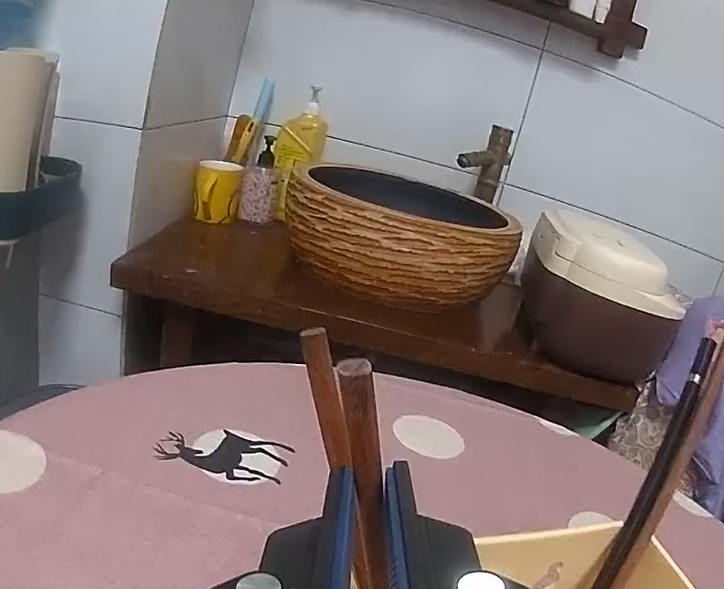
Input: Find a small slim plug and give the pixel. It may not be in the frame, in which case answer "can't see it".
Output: can't see it
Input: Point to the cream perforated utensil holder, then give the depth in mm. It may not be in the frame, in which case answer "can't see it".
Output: 597,541, 211 millimeters
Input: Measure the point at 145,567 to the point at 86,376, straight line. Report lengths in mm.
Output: 677
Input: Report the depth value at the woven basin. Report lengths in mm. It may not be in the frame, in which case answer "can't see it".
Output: 740
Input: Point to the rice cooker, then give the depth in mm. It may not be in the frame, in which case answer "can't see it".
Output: 605,290, 687 millimeters
